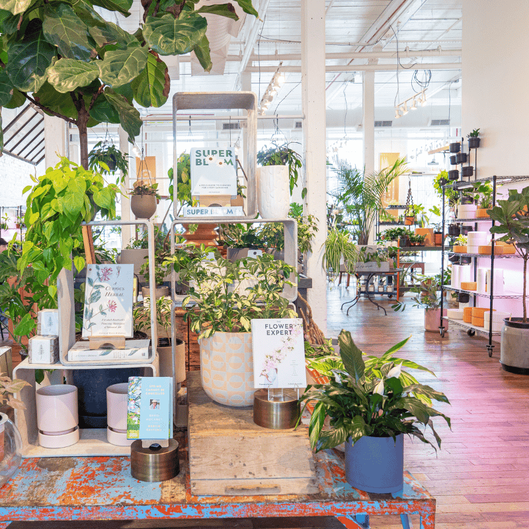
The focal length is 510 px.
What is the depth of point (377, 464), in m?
1.439
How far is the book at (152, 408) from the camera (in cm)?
160.5
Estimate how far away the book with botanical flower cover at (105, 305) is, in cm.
183.5
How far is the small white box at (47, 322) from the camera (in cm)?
176.9
